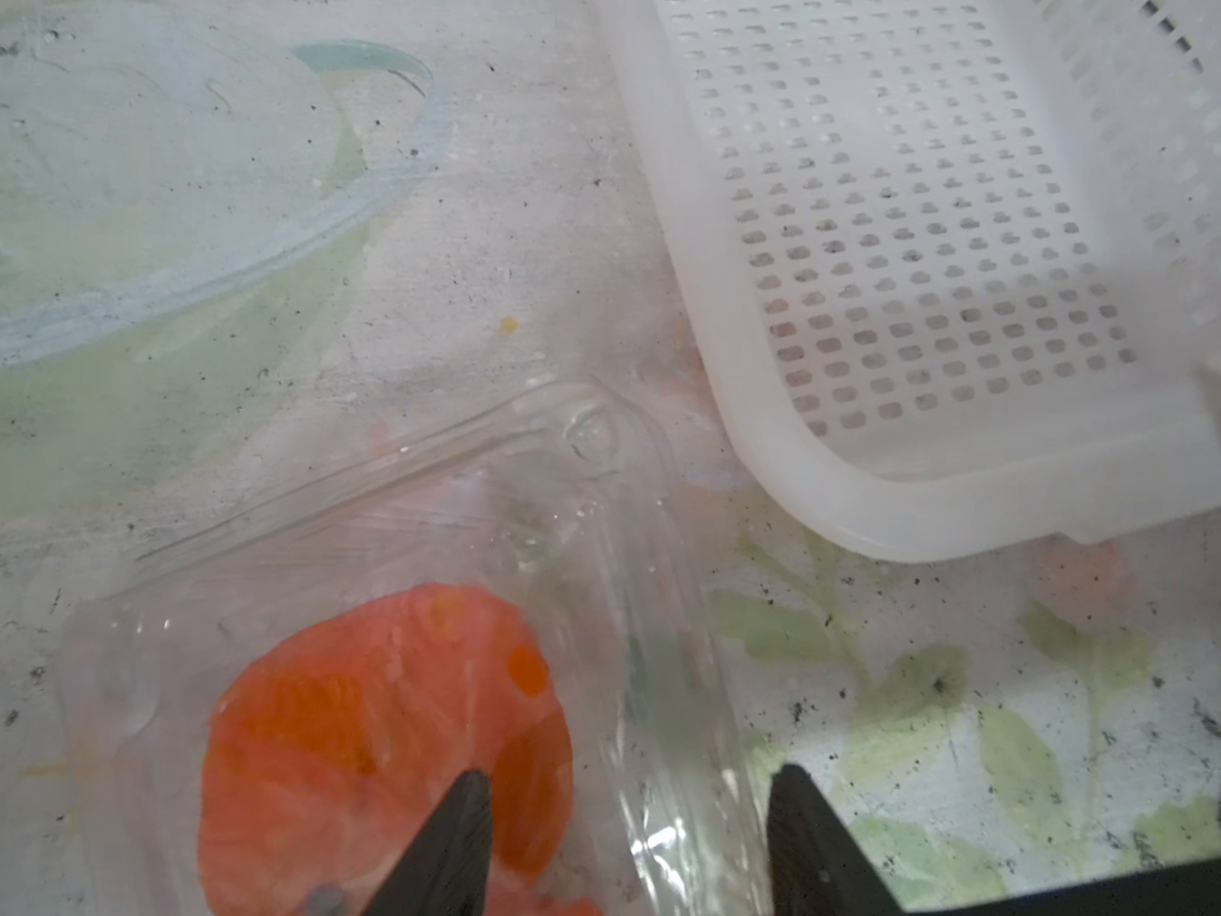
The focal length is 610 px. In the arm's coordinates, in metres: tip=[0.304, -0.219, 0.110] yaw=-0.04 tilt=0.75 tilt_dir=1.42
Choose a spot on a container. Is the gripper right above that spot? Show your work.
Container: pixel (519, 507)
Spot straight below the gripper: (604, 728)
Offset right in the picture ≈ -0.030 m
Offset up in the picture ≈ 0.065 m
Picture right, in the arm's axes = (cos(yaw), sin(yaw)) = (cos(-0.04), sin(-0.04)) = (0.999, -0.040)
Picture up, in the arm's axes = (-sin(yaw), cos(yaw)) = (0.040, 0.999)
Move = offset right × picture right + offset up × picture up = -0.030 × (0.999, -0.040) + 0.065 × (0.040, 0.999) = (-0.027, 0.066) m
Goal = tip + move = (0.304, -0.219) + (-0.027, 0.066) = (0.277, -0.153) m
Distance to move = √((-0.027)² + 0.066²) = 0.071 m
Lined up (within 0.02 m)? 0.071 ≥ 0.02, so no
